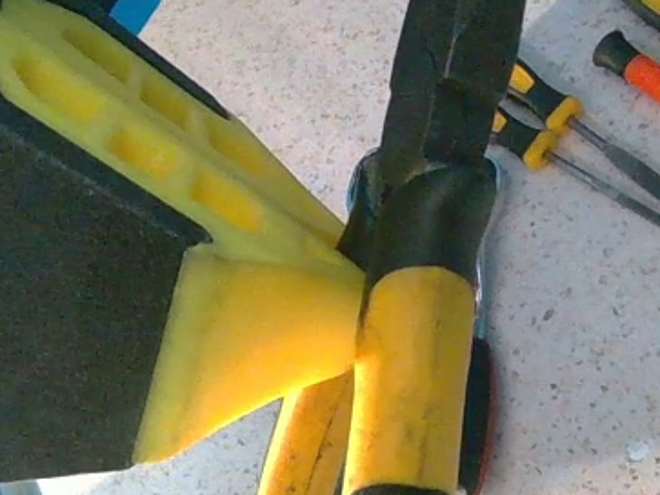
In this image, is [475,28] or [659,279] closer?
[475,28]

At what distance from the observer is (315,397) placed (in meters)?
0.122

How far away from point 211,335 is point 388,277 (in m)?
0.023

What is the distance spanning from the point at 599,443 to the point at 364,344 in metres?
0.199

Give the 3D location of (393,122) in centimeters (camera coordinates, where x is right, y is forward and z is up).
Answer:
(0.9, 10.0, 1.7)

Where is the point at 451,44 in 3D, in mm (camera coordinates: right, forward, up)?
(14, 86, 24)

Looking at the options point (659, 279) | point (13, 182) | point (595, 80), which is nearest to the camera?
point (13, 182)

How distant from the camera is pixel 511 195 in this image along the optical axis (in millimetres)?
312

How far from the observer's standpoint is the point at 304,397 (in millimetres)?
122

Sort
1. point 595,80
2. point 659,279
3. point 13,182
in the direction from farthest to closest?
point 595,80, point 659,279, point 13,182

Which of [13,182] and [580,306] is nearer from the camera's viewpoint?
[13,182]

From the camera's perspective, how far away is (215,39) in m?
0.488

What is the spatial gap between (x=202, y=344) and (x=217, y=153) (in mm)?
33

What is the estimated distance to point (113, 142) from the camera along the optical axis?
87mm

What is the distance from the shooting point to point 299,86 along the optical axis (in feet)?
1.383

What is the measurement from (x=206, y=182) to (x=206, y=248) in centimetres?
1.7

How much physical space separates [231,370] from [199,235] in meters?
0.020

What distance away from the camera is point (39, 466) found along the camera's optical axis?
0.296 ft

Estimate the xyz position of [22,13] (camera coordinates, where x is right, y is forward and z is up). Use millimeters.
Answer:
(-39, 97, 30)

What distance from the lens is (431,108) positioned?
0.290ft

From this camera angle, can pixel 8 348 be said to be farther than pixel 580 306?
No

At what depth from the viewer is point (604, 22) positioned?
313 millimetres
